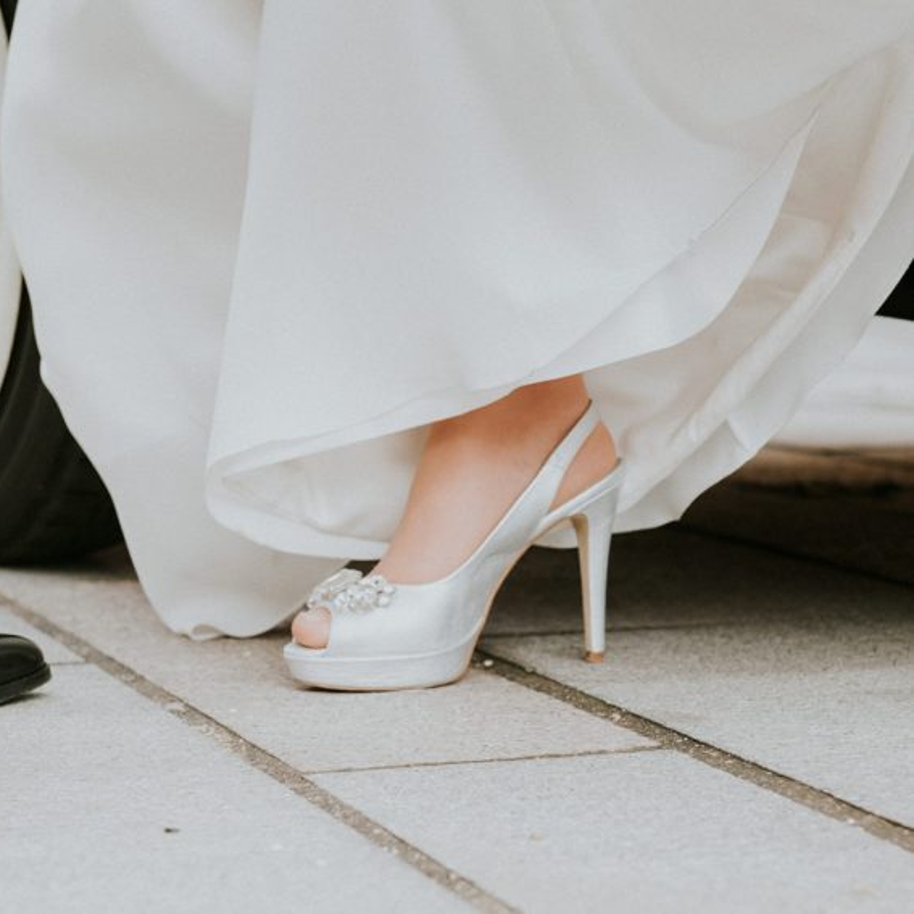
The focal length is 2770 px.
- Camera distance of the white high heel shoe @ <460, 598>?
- That's 176 cm.
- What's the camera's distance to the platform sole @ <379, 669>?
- I'd say 173 cm.
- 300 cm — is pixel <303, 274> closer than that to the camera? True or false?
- True
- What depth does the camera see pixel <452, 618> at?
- It's 175 cm away.
